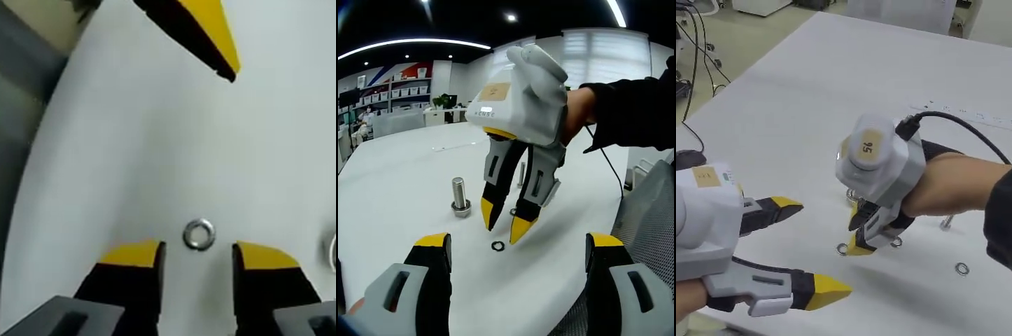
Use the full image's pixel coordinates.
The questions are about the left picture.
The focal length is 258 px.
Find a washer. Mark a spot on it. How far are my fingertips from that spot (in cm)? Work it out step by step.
Where the fingertips would meet: pixel (194, 250), depth ≈ 12.5 cm
Washer: pixel (200, 233), depth ≈ 14.5 cm
Forward = object depth - fingertip depth = 14.5 - 12.5 = 2.0 cm
Right of the fingertips ≈ 0.4 cm
Down from the fingertips ≈ -0.2 cm
Total distance = sqrt(forward^2 + right^2 + down^2) = sqrt(2.0^2 + 0.4^2 + (-0.2)^2) = 2.0 cm
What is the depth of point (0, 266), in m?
0.15
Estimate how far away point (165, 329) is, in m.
0.12
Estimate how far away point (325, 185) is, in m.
0.15
